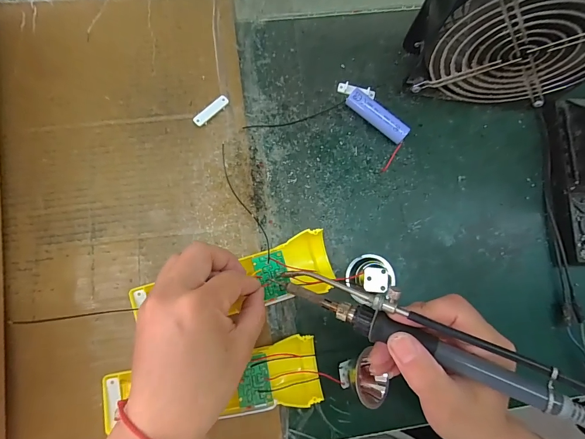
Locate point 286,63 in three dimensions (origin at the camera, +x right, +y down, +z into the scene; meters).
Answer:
(-0.005, -0.150, 0.322)

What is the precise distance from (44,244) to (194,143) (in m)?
0.149

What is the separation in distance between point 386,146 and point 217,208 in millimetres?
167

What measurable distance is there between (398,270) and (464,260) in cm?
6.2

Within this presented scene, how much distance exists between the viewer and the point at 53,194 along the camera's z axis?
0.937ft

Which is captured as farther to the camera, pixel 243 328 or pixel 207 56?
pixel 207 56

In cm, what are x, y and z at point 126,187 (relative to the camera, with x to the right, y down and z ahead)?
(-14.4, -2.8, 29.0)

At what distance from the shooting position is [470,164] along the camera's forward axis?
315mm

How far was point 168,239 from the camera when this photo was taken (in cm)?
28.8

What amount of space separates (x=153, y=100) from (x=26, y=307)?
0.200 m

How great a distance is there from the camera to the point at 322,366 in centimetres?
28.8

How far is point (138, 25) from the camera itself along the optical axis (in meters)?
0.309

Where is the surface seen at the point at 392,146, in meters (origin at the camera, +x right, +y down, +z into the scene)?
(0.094, -0.069, 0.315)

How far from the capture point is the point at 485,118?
1.050 feet

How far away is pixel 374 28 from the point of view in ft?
1.072

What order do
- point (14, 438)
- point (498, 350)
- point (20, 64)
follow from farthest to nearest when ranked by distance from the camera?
point (20, 64)
point (14, 438)
point (498, 350)

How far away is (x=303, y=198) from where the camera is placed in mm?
307

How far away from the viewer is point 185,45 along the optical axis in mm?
310

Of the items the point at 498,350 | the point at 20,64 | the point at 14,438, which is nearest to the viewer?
the point at 498,350

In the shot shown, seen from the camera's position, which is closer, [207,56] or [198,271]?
[198,271]

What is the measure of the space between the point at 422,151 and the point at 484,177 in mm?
63

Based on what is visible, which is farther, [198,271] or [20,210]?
[20,210]

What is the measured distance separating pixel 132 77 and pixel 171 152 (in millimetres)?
79
